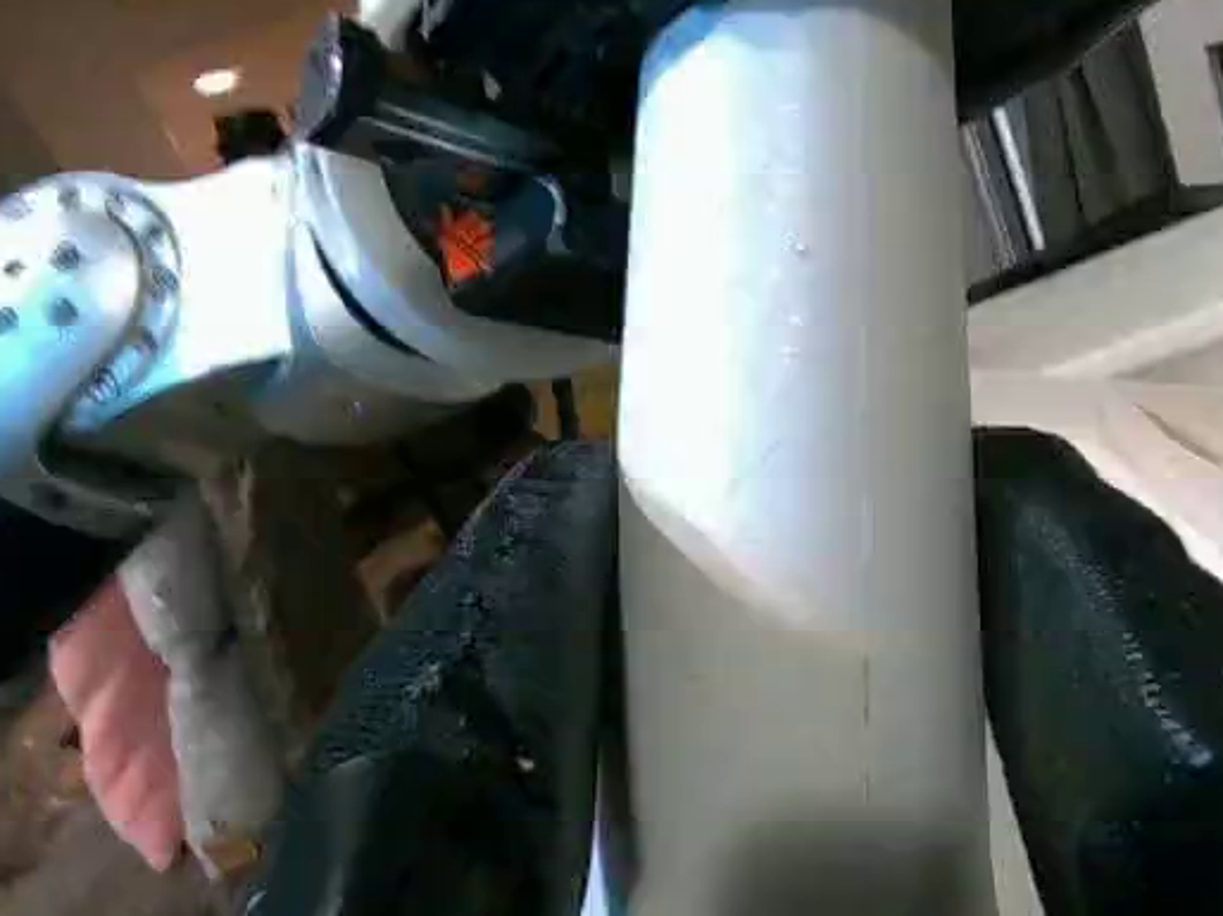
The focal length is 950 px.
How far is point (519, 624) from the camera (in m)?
0.08
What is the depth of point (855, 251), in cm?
10.0
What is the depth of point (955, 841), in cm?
8.7
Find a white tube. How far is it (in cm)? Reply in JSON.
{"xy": [800, 557], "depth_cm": 9.1}
